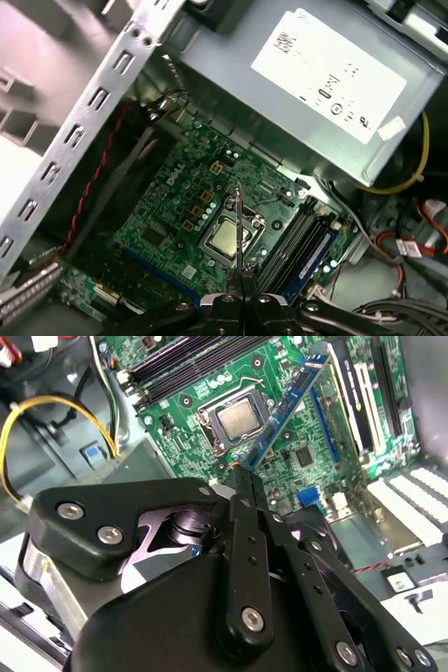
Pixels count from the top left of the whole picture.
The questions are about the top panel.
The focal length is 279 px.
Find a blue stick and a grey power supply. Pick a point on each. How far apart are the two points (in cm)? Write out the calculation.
Blue stick: pixel (316, 253), depth ≈ 28.3 cm
Grey power supply: pixel (308, 91), depth ≈ 15.4 cm
Gap across the image ≈ 13.7 cm
Depth gap = 28.3 − 15.4 = 12.9 cm
Total distance = √(gap across the image² + depth gap²) = √(13.7² + 12.9²) = 18.8 cm
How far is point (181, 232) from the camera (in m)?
0.30
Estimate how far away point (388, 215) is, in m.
0.31
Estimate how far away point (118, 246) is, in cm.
29.6
